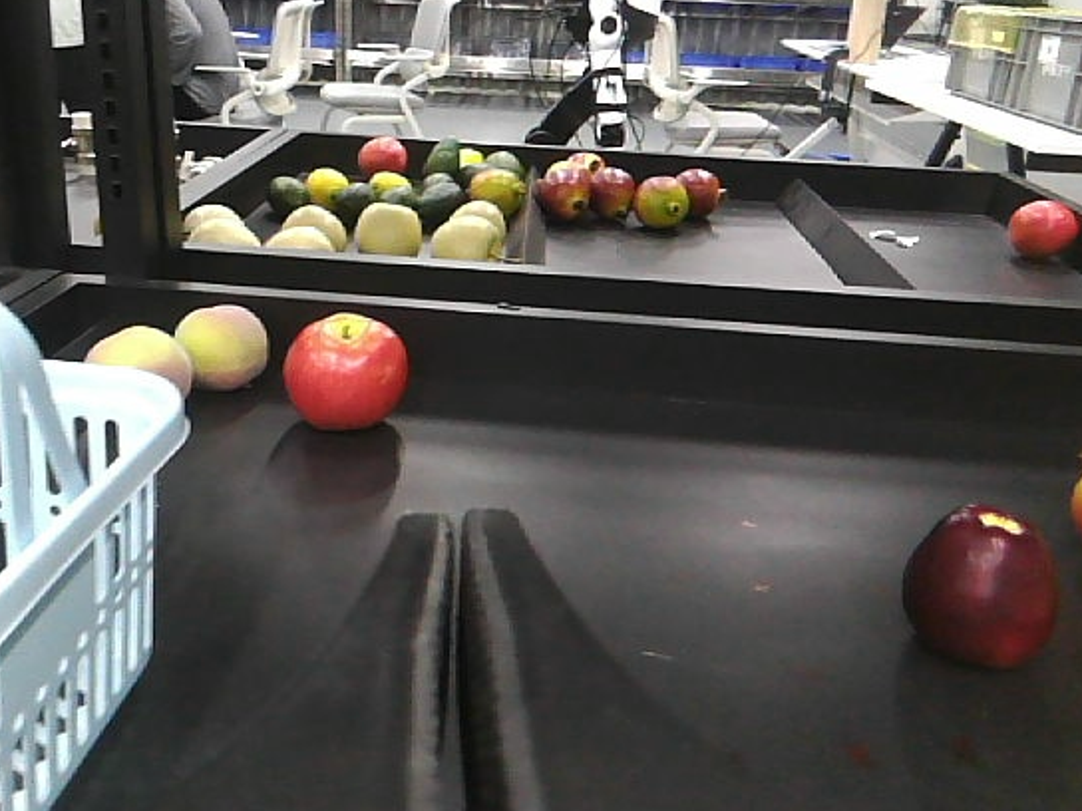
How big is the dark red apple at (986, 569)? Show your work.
Real size: about 8.3 cm
Edges: (964, 660), (1001, 511)
Size in the image = sqrt((1001 - 964)^2 + (660 - 511)^2) = 154 px
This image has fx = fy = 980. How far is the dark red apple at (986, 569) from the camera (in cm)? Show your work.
Depth = focal length * real size / size in the image = 980 * 8.3 / 154 = 52.8 cm
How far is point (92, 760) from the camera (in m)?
0.47
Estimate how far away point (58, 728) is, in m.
0.43
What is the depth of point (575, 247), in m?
1.32
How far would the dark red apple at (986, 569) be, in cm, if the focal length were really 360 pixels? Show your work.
Depth = focal length * real size / size in the image = 360 * 8.3 / 154 = 19.4 cm
